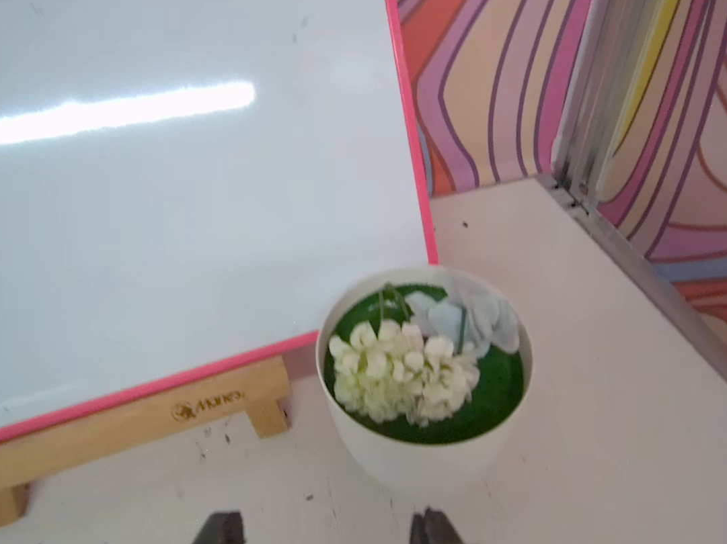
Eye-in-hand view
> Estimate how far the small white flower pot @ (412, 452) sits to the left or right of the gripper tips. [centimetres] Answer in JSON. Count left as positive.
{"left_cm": -2.9}
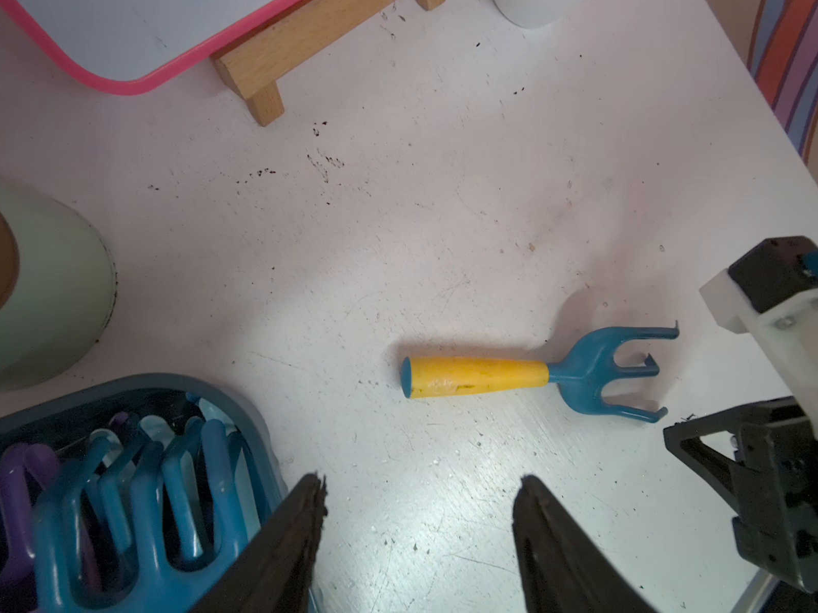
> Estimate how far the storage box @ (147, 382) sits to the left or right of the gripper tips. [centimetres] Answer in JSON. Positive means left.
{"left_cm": 11.4}
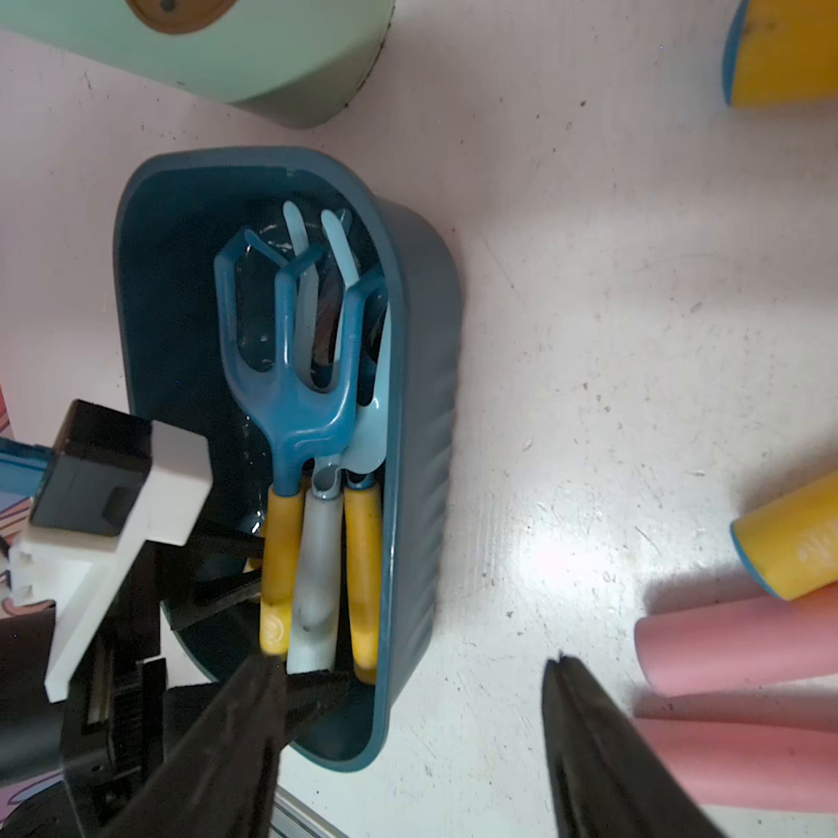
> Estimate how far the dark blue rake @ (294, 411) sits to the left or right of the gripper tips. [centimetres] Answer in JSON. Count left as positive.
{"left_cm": 6.0}
